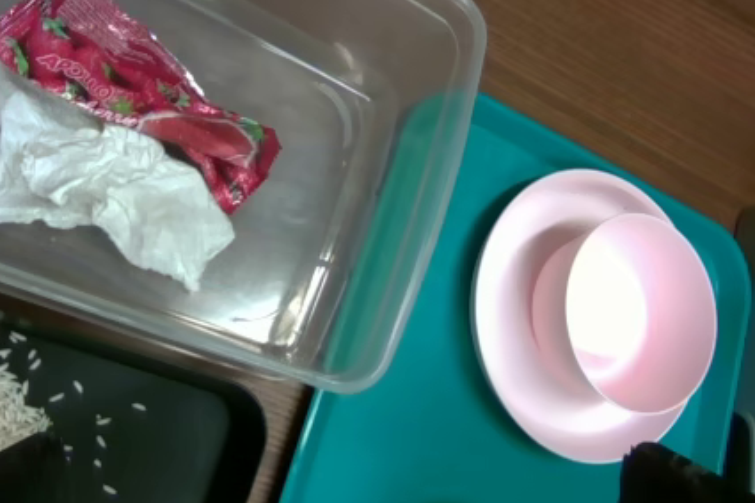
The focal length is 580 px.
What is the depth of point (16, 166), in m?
0.249
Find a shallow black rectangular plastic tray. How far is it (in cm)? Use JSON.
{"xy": [178, 457], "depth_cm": 29.1}
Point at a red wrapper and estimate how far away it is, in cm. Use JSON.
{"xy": [64, 38], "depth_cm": 25.1}
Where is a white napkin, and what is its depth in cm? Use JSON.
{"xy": [84, 173], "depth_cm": 25.6}
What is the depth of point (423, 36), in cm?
28.1
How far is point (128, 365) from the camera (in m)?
0.287
